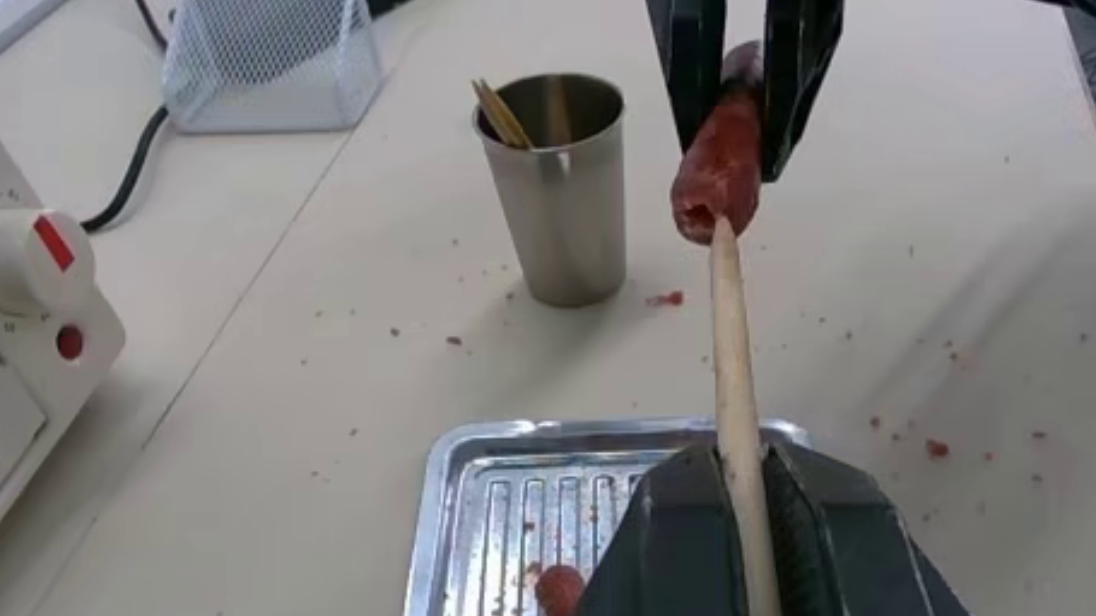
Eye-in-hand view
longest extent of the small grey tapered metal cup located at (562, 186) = 9.3 centimetres
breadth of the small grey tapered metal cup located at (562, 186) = 5.0 centimetres
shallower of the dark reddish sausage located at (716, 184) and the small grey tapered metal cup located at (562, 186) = the dark reddish sausage
